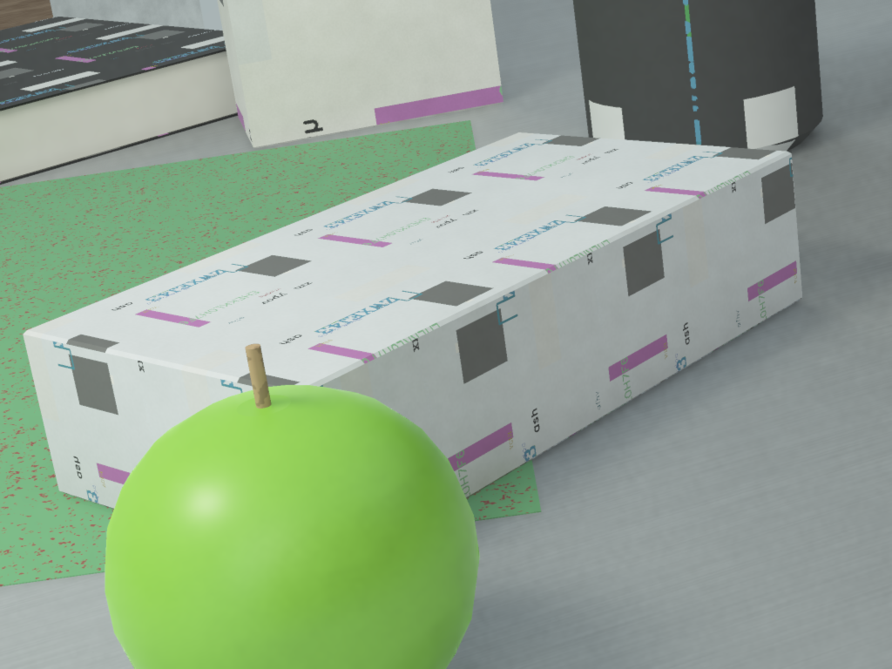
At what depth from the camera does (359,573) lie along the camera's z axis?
26.7 cm

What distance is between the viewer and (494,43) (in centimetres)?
72.9

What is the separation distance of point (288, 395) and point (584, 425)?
12.7 centimetres

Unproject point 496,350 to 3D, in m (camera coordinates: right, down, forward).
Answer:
(0.011, 0.003, 0.376)

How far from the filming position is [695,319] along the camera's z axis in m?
0.428

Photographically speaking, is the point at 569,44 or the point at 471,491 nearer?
the point at 471,491

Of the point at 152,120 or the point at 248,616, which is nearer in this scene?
the point at 248,616

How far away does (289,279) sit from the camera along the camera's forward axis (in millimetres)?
405

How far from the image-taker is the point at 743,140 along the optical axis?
589mm

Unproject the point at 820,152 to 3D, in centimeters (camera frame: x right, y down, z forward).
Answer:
(12.6, -6.1, 59.7)

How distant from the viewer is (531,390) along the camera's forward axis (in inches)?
15.21

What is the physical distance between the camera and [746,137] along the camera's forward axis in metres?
0.589

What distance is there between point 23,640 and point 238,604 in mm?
96

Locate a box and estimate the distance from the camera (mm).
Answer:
(444, 303), 373 mm

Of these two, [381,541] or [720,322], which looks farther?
[720,322]

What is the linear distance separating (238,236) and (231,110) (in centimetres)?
20.4

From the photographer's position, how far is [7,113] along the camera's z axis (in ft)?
2.376
